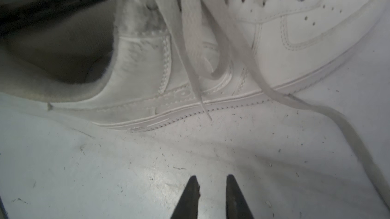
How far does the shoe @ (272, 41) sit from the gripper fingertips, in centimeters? 9.2
